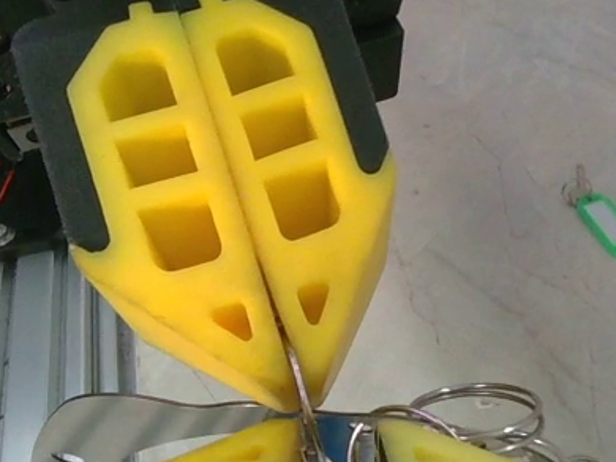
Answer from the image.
- From the camera's point of view, is point <291, 407> more than 4.4 centimeters away? Return a boolean.
= True
- Would you say point <57, 155> lies more than 20 centimeters from where the camera is? Return a boolean.
= False
- I'd like to know which is nearer the camera: point <425, 439> or point <89, 330>.
= point <425, 439>
- Figure out whether point <169, 111> or point <367, 382> is nearer the camera.
= point <169, 111>
- Camera-to-point <523, 385> range? In cm, please. Digits only.
= 30
- Compute the norm of the vector from point <425, 439> to point <291, 407>. In cm, please. Digits only.
= 2
